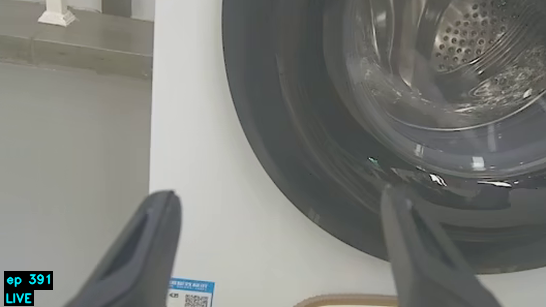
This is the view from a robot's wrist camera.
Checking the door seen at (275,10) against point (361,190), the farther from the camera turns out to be point (361,190).
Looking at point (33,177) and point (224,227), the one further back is point (33,177).
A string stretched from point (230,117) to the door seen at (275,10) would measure eleven centimetres.
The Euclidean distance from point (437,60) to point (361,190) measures fifteen centimetres.
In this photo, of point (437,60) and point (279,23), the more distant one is point (437,60).
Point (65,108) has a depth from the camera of one hundred seven centimetres.
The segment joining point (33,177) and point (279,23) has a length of sixty-four centimetres.
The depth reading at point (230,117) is forty-six centimetres.
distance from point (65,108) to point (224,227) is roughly sixty-eight centimetres
